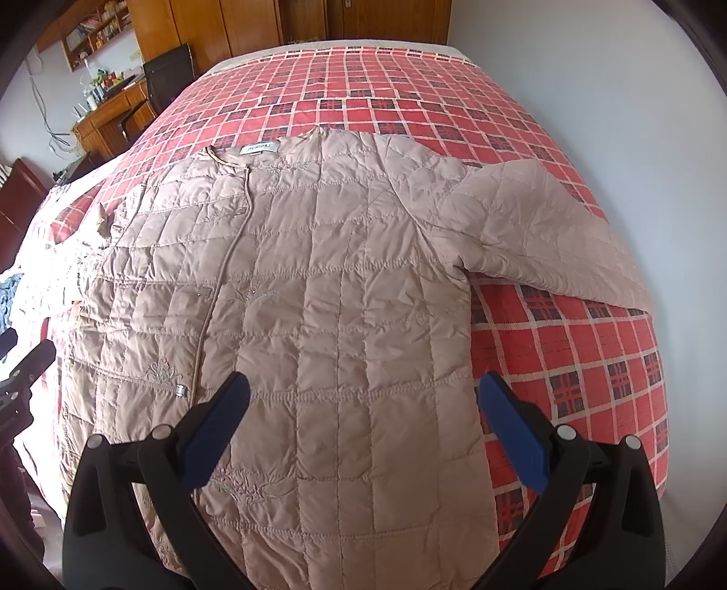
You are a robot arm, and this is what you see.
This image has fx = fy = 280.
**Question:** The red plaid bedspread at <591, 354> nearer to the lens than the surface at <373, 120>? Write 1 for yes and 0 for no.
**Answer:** 1

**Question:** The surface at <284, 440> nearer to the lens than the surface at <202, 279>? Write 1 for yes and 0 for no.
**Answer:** 1

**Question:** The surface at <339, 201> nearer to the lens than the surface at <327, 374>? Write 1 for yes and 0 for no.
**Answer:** 0

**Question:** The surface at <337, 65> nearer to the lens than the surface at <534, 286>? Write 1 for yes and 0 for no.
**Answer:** 0

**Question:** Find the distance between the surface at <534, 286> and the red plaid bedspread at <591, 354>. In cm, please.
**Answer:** 10.5 centimeters

